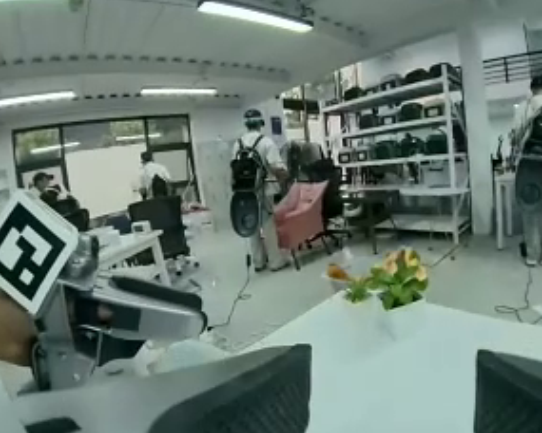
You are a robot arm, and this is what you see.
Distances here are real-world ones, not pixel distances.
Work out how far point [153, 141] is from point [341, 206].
About 4.197 m, straight-line.
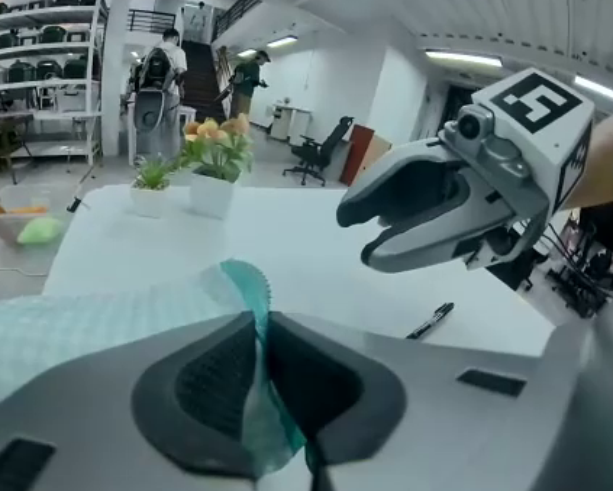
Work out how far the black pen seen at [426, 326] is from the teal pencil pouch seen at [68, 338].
About 0.350 m, straight-line.
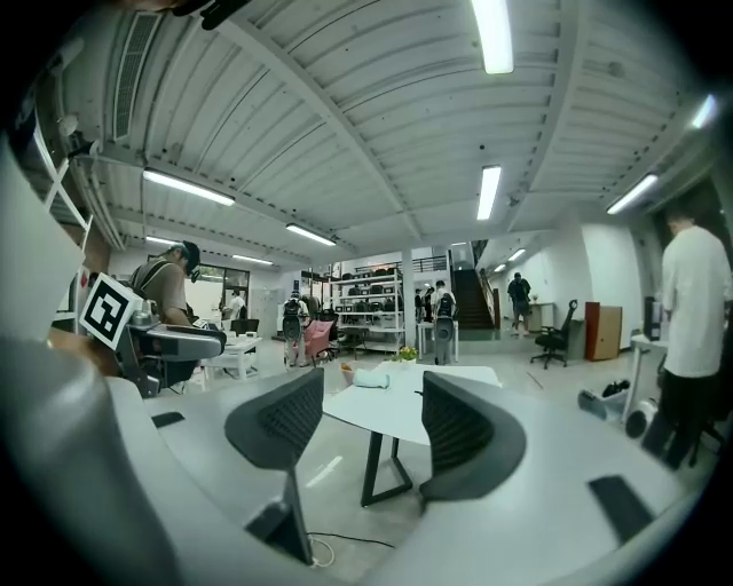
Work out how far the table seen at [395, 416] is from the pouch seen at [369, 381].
About 0.281 m, straight-line.
